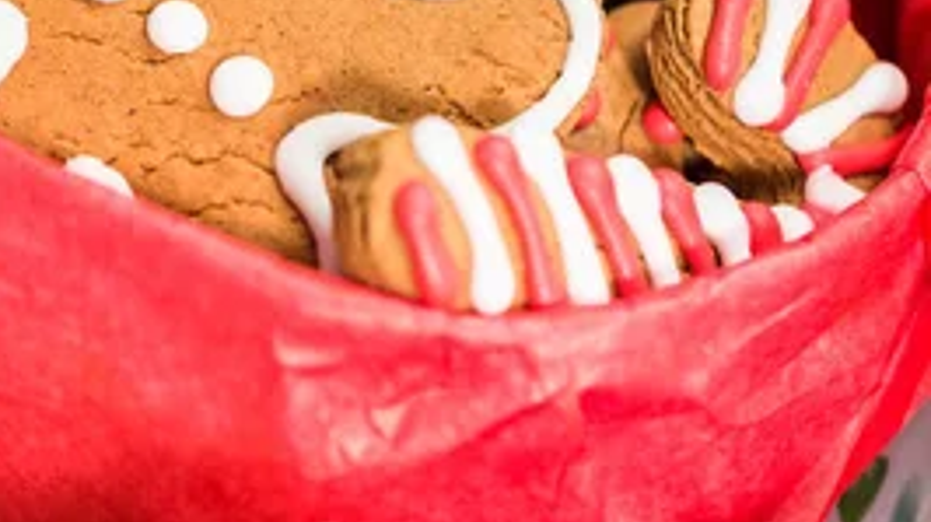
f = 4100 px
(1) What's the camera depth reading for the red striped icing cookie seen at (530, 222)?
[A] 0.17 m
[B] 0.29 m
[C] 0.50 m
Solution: C
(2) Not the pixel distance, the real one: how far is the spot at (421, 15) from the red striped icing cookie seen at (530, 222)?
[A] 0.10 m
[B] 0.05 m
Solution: B
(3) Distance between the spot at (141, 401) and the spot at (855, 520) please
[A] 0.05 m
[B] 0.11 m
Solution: B
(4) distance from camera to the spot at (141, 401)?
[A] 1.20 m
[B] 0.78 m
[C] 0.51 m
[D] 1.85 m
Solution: C
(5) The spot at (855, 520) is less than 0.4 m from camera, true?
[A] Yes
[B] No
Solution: B
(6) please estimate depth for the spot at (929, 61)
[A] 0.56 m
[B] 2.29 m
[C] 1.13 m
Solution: A
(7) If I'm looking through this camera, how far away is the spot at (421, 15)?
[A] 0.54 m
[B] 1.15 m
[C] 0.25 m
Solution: A
